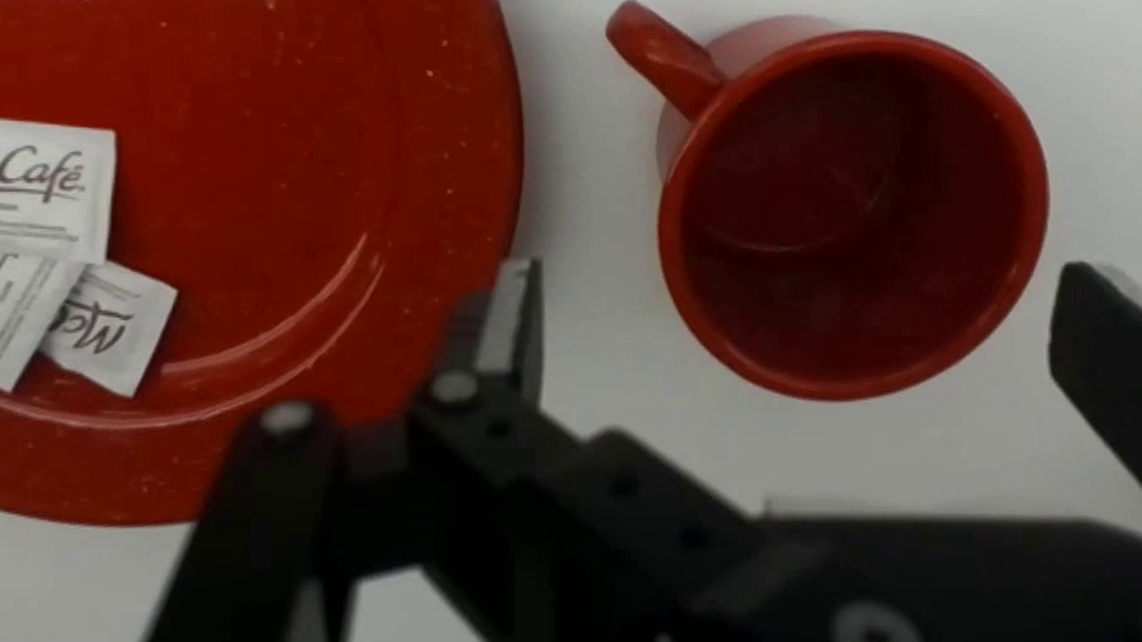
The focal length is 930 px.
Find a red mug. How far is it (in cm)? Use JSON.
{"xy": [855, 202], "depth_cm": 29.6}
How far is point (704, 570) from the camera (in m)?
0.081
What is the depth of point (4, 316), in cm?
29.6
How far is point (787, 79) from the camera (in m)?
0.284
